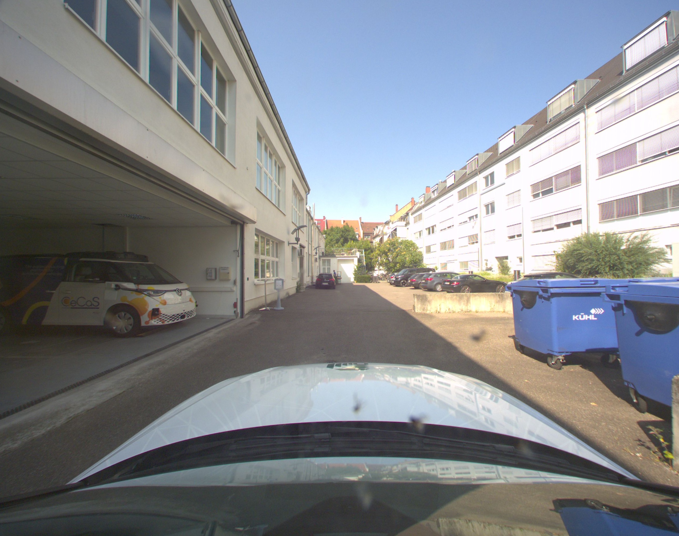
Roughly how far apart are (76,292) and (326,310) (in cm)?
672

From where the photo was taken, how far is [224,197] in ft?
21.0

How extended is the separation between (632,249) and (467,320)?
10839 millimetres

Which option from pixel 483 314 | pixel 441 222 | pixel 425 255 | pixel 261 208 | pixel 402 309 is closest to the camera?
pixel 483 314

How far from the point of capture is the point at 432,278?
19.1m

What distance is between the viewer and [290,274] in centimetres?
1583

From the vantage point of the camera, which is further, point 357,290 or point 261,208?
point 357,290

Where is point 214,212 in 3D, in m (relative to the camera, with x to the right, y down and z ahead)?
(-3.77, -1.55, 7.36)

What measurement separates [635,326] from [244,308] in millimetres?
8917

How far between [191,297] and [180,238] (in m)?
2.27

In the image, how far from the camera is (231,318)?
8292mm

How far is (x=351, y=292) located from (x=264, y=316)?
10.8 meters

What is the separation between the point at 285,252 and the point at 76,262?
8.83 m

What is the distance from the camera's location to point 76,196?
5.33 m

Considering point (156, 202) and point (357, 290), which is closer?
point (156, 202)

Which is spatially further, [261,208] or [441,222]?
[441,222]

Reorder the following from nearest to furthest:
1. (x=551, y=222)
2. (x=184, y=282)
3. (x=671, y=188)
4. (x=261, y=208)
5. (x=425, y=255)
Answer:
(x=184, y=282) → (x=261, y=208) → (x=671, y=188) → (x=551, y=222) → (x=425, y=255)

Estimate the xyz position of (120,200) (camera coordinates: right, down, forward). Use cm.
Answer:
(-491, -144, 559)

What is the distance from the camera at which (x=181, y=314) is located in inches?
270

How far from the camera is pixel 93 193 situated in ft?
16.9

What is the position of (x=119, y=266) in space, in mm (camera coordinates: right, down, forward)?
(-5441, -3, 6150)

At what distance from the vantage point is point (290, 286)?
15.9 meters

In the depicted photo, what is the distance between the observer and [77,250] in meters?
6.25
